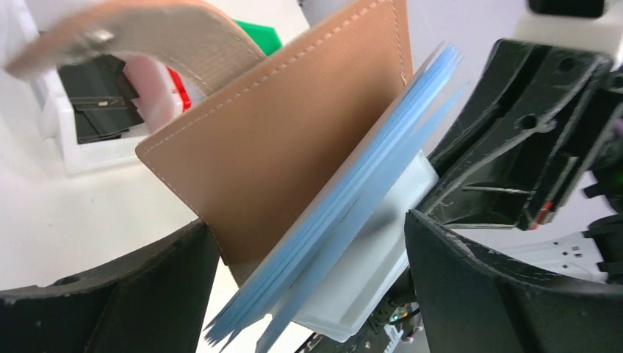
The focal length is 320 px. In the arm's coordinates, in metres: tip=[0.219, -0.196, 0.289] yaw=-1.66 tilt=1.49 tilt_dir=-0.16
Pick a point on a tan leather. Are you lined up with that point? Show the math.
Tan leather: at (245, 157)
Spot straight below the gripper: (130, 308)
Offset right in the picture ≈ -0.048 m (measured parallel to the ground, though from here the point appears right of the landing spot)
Offset up in the picture ≈ 0.000 m
Picture right, in the arm's axes = (cos(yaw), sin(yaw)) = (cos(-1.66), sin(-1.66)) = (-0.089, -0.996)
Picture up, in the arm's axes = (-sin(yaw), cos(yaw)) = (0.996, -0.089)
Move = offset right × picture right + offset up × picture up = -0.048 × (-0.089, -0.996) + 0.000 × (0.996, -0.089) = (0.004, 0.048) m
Goal = tip + move = (0.219, -0.196) + (0.004, 0.048) = (0.223, -0.148) m
Length of the move = √(0.004² + 0.048²) = 0.048 m
Lined up (within 0.02 m)? 0.048 ≥ 0.02, so no
